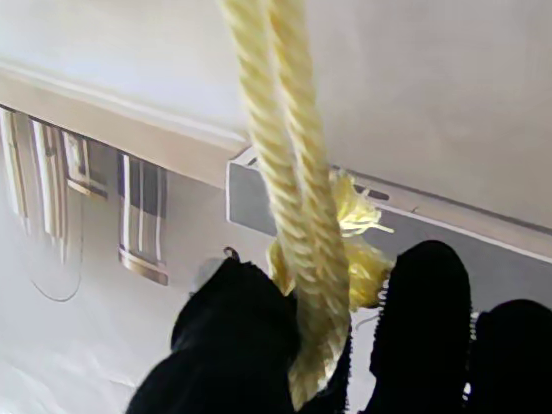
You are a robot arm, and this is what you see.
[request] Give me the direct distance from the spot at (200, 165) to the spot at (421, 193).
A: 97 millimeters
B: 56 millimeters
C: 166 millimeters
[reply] C
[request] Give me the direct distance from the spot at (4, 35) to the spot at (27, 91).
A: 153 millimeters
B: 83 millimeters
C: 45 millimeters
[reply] C
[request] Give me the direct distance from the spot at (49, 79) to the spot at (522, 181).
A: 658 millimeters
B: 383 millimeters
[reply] B
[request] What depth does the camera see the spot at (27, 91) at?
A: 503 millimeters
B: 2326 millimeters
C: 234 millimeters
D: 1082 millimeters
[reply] A
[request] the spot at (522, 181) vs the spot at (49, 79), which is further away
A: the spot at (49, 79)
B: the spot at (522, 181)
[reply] A
